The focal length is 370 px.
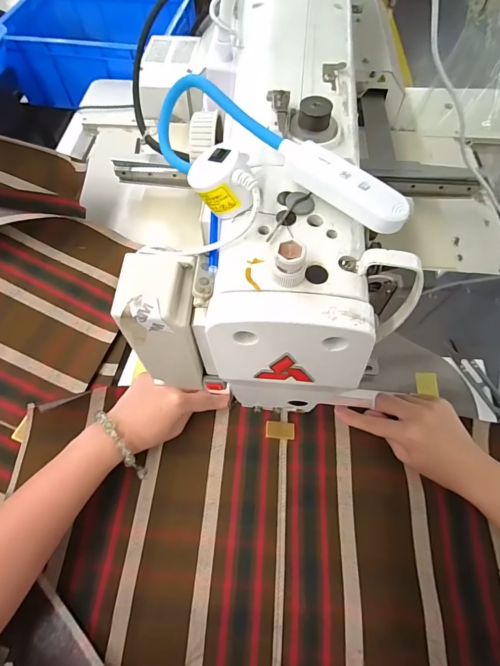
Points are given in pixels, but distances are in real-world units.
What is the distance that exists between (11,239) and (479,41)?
0.901 metres

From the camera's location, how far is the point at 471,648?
344mm

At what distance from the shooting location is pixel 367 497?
1.296ft

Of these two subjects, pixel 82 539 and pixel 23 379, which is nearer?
pixel 82 539

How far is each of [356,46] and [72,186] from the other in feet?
1.756

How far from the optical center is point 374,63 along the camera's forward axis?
591mm

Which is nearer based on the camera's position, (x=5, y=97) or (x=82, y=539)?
(x=82, y=539)

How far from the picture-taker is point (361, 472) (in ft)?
1.323

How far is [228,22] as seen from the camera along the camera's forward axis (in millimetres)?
310

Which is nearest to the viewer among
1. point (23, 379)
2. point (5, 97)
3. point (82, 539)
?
point (82, 539)

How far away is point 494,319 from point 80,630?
22.29 inches

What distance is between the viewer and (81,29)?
3.666 ft

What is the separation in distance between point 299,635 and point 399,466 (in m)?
0.179

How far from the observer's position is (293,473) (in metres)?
0.402

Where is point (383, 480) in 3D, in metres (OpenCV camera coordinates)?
(0.138, 0.151, 0.400)

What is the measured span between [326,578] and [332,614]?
1.01 inches

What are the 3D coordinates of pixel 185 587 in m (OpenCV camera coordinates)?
(-0.060, 0.231, 0.355)

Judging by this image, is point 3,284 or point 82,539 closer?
point 82,539

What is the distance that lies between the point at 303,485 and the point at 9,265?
0.447 m

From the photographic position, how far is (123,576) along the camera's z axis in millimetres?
360

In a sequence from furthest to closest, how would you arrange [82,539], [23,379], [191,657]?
[23,379] > [82,539] > [191,657]

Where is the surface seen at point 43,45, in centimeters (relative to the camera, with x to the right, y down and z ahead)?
(-56.7, -79.2, 92.9)

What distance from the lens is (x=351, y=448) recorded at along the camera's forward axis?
0.413 meters
